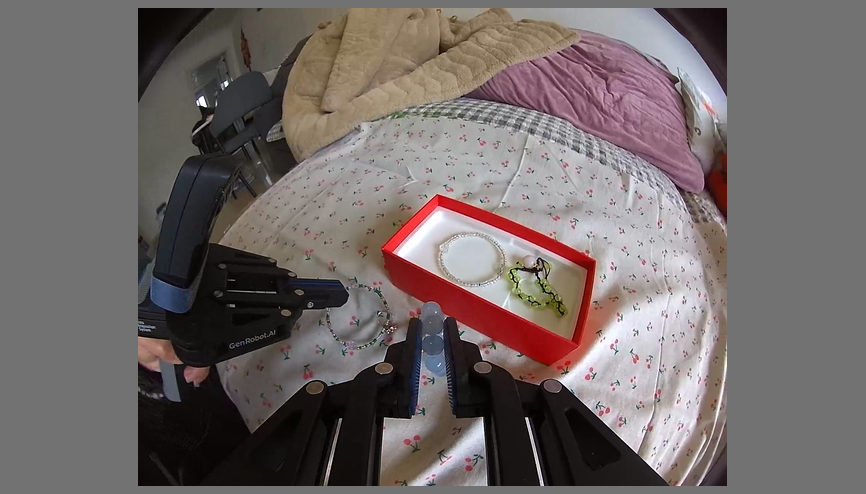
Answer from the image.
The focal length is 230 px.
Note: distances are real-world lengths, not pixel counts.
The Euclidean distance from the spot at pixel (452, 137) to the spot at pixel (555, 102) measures 13.4 inches.
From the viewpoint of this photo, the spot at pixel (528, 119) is 15.2 inches away.
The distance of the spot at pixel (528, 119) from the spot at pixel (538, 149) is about 4.9 inches.
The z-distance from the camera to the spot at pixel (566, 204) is 11.1 inches.
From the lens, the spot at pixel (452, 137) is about 15.3 inches away.
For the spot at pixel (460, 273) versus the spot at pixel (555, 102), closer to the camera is the spot at pixel (460, 273).
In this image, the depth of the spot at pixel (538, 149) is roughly 13.1 inches.
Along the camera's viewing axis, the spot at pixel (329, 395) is 2.6 inches out.
